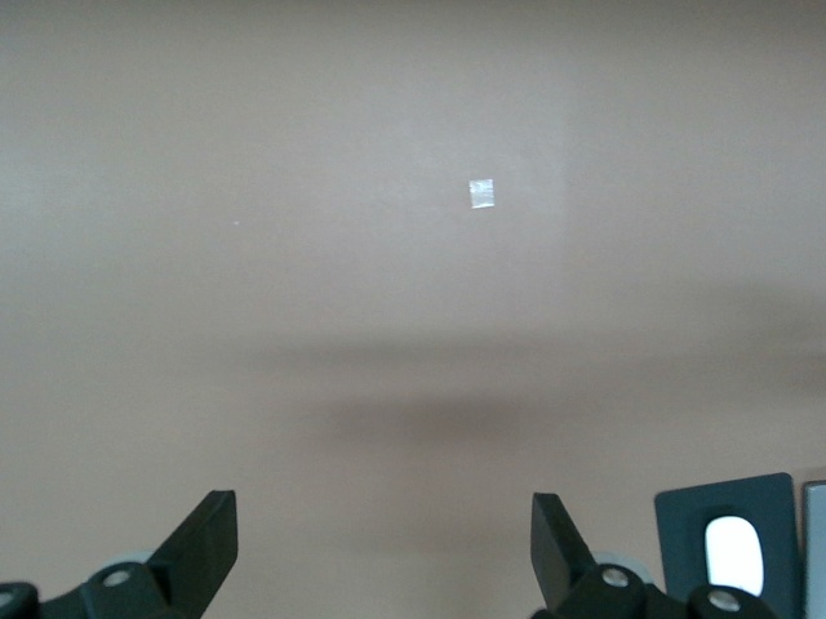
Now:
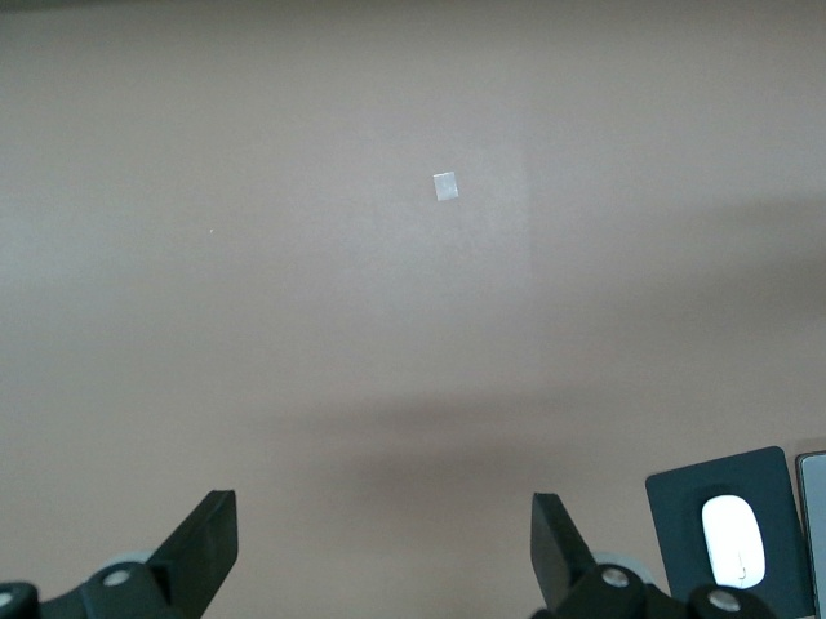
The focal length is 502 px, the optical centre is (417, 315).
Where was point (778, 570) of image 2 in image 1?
[774, 588]
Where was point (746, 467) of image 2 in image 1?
[754, 491]
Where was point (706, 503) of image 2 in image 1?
[711, 522]
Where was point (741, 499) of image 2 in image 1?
[745, 521]
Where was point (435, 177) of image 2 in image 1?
[472, 183]
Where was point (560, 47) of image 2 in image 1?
[613, 54]
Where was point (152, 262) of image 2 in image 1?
[175, 251]
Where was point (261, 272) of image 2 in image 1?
[287, 269]
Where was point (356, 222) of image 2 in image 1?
[387, 224]
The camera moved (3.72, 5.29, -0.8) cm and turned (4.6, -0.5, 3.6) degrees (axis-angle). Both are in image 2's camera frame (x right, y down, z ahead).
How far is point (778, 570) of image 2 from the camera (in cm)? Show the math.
In image 1: (774, 588)
Lens distortion: small
Corrected for the turn = (774, 588) rotated by (-4.6, 0.5, -3.6) degrees = (816, 620)
Parallax in y = 620 - 570 = 50 px
Pixels from centre = 620 - 315 = 305 px
Depth = (focal length * move down - pixels from centre * move ahead) / parallax = (502 * 5.29 - 305 * (-0.8)) / 50 = (2655.58 - (-244)) / 50 = 2899.58 / 50 = 58.0 cm
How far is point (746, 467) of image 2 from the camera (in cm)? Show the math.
In image 1: (754, 491)
Lens distortion: small
Corrected for the turn = (754, 491) rotated by (-4.6, 0.5, -3.6) degrees = (783, 516)
Parallax in y = 516 - 467 = 49 px
Pixels from centre = 516 - 315 = 201 px
Depth = (focal length * move down - pixels from centre * move ahead) / parallax = (502 * 5.29 - 201 * (-0.8)) / 49 = (2655.58 - (-160.8)) / 49 = 2816.38 / 49 = 57.5 cm
